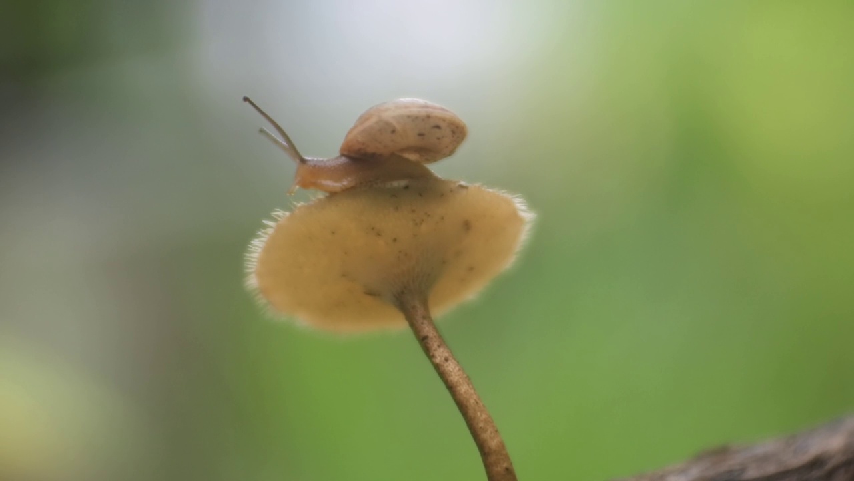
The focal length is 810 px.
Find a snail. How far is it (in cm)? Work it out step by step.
Location: (378, 146)
Opposite edges: (291, 158), (467, 129)
Size in the image = sqrt((467 - 291)^2 + (158 - 129)^2) = 178 px
Physical size: about 1.5 cm
Depth = focal length * physical size / size in the image = 810 * 1.5 / 178 = 6.8 cm
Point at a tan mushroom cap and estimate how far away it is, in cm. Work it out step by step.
Location: (386, 252)
Opposite edges: (247, 280), (532, 216)
Size in the image = sqrt((532 - 247)^2 + (280 - 216)^2) = 292 px
Physical size: about 2.5 cm
Depth = focal length * physical size / size in the image = 810 * 2.5 / 292 = 6.9 cm
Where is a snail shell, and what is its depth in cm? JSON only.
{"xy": [405, 131], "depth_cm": 6.4}
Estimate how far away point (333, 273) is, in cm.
7.0
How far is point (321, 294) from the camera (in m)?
0.072
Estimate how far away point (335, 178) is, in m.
0.067
